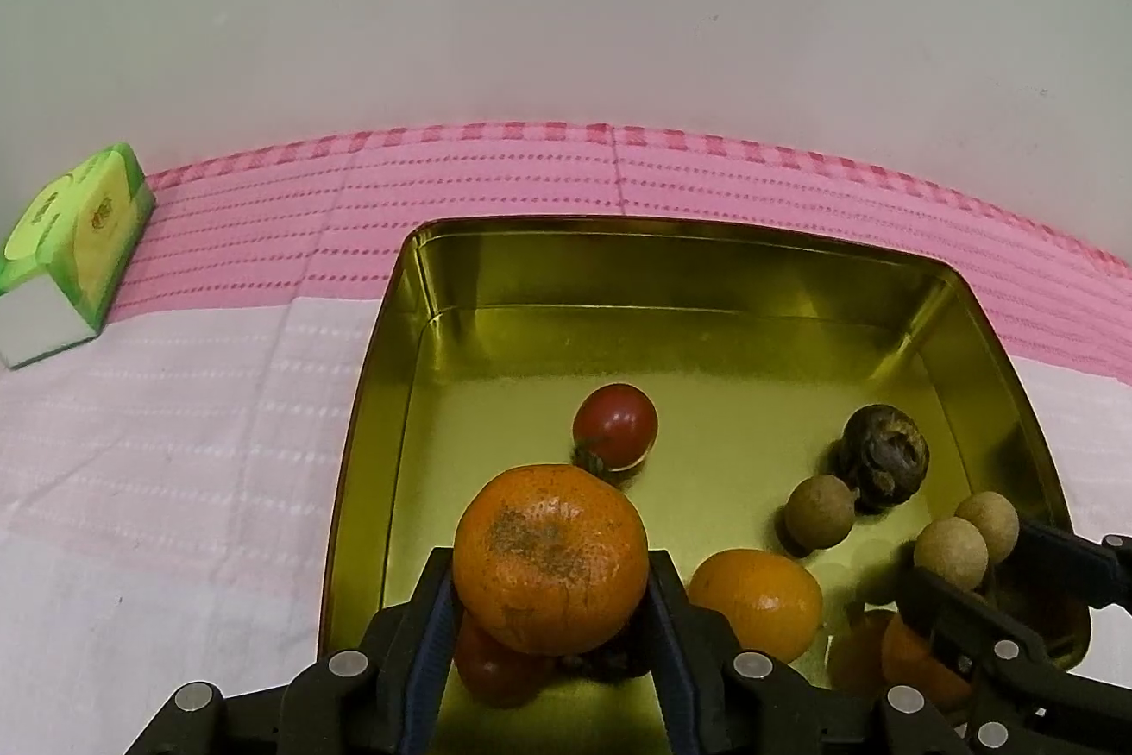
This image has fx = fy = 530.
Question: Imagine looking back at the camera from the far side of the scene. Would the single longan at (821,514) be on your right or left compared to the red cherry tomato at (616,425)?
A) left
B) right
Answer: A) left

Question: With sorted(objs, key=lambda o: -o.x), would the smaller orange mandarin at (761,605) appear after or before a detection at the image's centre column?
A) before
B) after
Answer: A) before

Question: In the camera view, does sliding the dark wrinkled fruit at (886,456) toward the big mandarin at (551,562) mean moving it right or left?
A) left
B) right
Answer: A) left

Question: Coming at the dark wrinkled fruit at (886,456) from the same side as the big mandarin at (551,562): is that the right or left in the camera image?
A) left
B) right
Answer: A) left

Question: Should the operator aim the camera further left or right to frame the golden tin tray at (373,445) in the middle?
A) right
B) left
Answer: B) left

